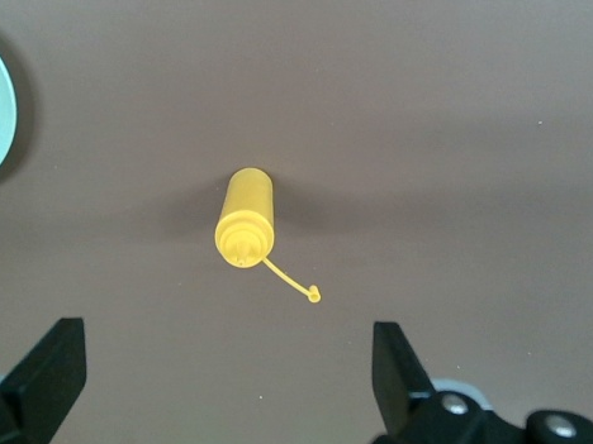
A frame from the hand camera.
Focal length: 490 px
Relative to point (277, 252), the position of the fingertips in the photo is lower.
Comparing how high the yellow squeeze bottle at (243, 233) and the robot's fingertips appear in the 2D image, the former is higher.
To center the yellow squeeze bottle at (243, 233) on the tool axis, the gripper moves 0.4 centimeters left and 2.6 centimeters down.
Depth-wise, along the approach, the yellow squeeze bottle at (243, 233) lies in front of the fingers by 21.2 centimeters.
